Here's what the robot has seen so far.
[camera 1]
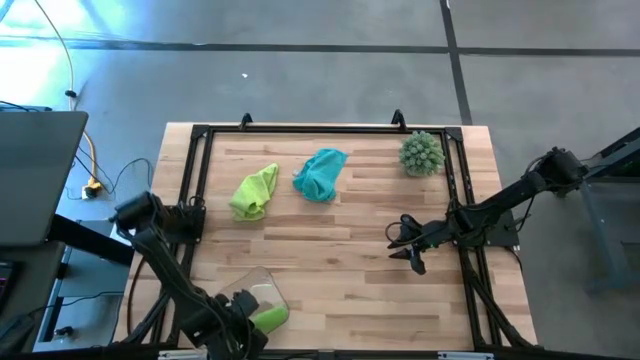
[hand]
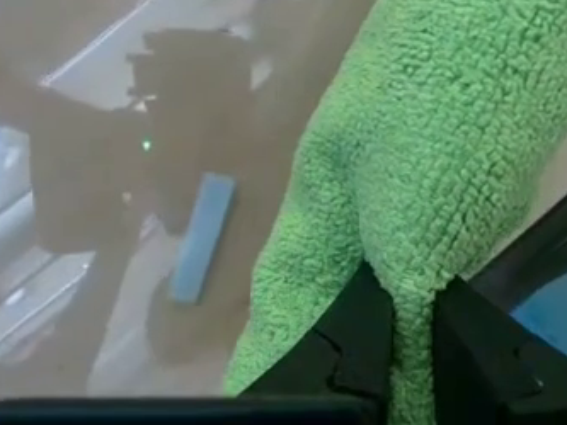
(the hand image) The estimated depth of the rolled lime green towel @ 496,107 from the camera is 88mm.
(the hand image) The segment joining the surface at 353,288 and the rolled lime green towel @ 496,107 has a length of 39mm.
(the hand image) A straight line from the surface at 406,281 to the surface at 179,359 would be 106mm long.
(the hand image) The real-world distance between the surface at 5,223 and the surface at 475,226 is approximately 127mm.
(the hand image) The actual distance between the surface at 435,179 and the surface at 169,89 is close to 92mm.
